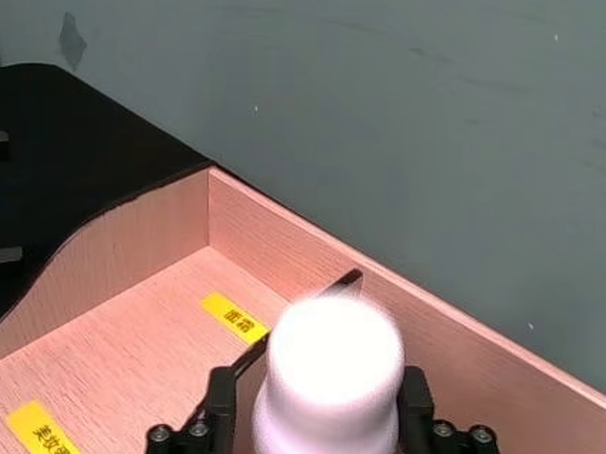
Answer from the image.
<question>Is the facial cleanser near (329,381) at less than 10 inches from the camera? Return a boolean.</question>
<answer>True</answer>
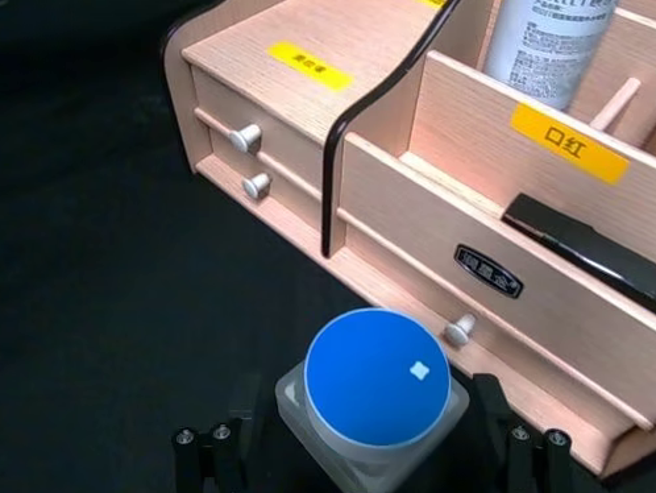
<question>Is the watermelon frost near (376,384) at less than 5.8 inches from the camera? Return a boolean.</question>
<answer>False</answer>
